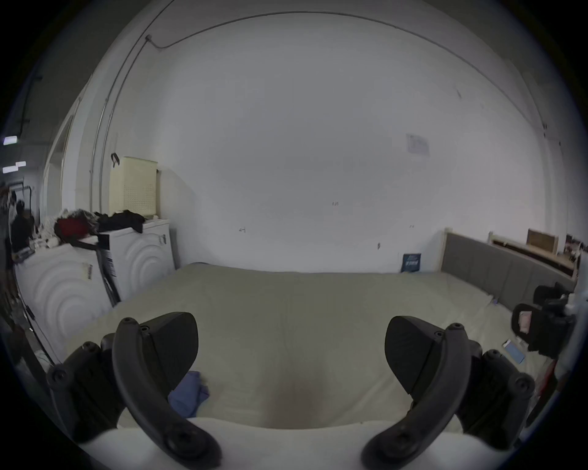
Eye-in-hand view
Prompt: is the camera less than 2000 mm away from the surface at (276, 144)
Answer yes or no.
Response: Yes

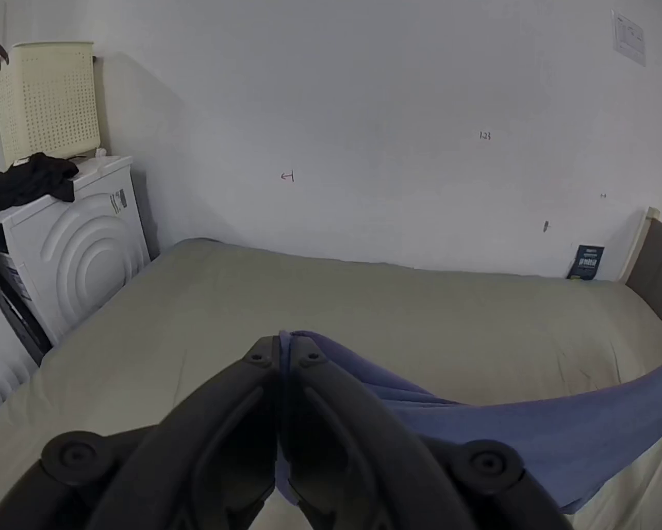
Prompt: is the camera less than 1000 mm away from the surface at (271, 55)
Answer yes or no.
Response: Yes

